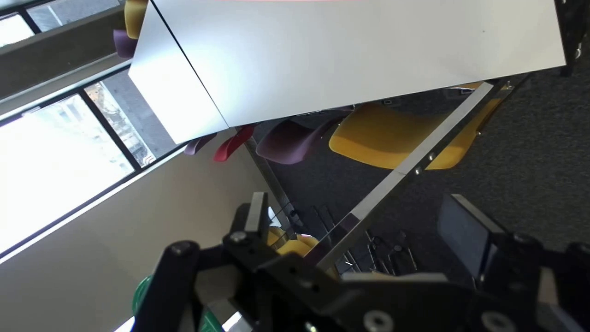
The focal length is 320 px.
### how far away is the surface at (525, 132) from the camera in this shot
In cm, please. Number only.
136.3

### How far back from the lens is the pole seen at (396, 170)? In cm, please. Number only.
48.8

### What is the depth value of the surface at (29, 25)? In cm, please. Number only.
306.7

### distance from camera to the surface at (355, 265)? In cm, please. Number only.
324.6

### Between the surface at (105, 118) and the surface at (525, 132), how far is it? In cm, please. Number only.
356.5

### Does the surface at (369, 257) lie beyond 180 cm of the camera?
yes

